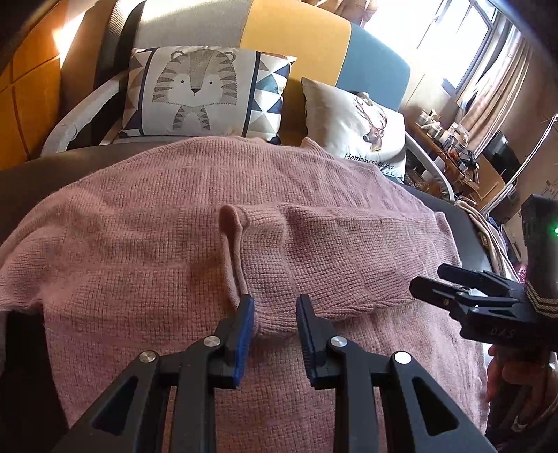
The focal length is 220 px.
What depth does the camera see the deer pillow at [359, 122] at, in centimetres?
60.6 centimetres

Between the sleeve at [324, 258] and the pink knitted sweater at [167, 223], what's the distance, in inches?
5.2 inches

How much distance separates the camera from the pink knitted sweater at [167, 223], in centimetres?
15.6 centimetres

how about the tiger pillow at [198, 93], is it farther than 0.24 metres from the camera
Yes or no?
Yes

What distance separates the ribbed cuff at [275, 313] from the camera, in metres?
0.139 metres

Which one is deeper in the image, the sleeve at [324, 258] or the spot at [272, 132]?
The spot at [272, 132]

